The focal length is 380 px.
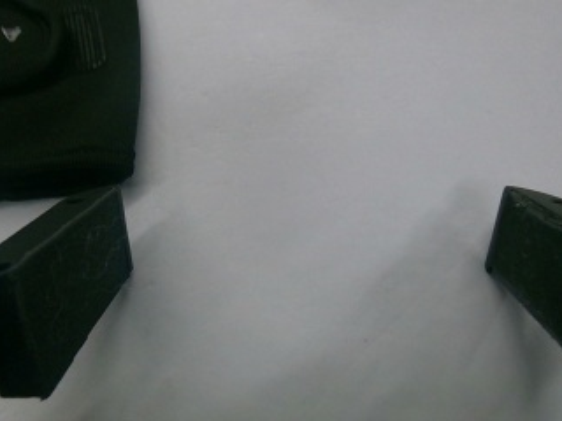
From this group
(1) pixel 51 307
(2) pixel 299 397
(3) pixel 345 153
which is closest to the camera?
(1) pixel 51 307

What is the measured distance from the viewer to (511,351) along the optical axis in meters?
0.091

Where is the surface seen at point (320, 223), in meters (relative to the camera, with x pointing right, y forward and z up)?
(0.011, 0.105, -0.004)

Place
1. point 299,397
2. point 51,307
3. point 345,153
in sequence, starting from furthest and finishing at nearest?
point 345,153
point 299,397
point 51,307

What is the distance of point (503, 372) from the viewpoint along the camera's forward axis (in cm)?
9.0

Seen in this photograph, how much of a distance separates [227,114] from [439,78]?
0.233ft

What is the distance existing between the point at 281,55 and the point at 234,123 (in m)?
0.032

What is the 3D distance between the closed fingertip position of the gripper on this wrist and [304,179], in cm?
0.6

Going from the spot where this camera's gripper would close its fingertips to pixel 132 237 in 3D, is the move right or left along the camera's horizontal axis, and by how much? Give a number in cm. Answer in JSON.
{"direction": "left", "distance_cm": 4.6}

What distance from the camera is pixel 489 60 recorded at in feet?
0.421

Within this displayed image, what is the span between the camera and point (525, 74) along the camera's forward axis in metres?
0.126

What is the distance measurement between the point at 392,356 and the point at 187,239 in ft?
0.199

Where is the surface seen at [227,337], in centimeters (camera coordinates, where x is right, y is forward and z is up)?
(-1.3, 9.4, -3.1)

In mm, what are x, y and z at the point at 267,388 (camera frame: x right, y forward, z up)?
(-3, 89, -42)

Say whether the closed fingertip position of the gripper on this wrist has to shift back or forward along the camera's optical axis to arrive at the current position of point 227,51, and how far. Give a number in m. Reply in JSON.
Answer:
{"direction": "forward", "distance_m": 0.023}

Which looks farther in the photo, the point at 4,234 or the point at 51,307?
the point at 4,234

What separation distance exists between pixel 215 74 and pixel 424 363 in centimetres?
10.6

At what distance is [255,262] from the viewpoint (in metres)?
0.101

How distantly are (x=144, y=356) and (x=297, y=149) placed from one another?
2.74 inches

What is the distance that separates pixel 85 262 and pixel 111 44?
7.7 centimetres

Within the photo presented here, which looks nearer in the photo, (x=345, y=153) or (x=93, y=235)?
(x=93, y=235)

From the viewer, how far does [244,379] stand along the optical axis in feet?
0.295

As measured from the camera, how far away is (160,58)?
0.427 feet

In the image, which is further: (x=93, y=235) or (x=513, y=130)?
(x=513, y=130)

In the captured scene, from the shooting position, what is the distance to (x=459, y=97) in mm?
122

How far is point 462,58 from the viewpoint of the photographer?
0.422ft

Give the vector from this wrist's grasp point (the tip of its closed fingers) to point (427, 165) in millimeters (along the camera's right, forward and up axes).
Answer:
(38, 5, 9)
